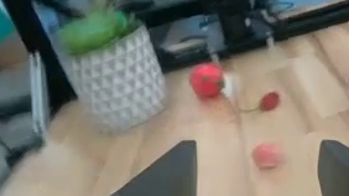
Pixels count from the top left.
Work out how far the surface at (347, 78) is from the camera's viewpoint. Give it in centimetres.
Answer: 51.7 cm
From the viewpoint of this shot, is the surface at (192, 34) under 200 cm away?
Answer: yes
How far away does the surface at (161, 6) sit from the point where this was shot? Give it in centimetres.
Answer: 116.8 cm
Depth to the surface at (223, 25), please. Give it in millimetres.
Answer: 755 mm
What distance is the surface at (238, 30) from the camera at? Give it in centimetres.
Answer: 74.6 cm
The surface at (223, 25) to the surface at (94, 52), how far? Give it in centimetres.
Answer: 28.8 cm
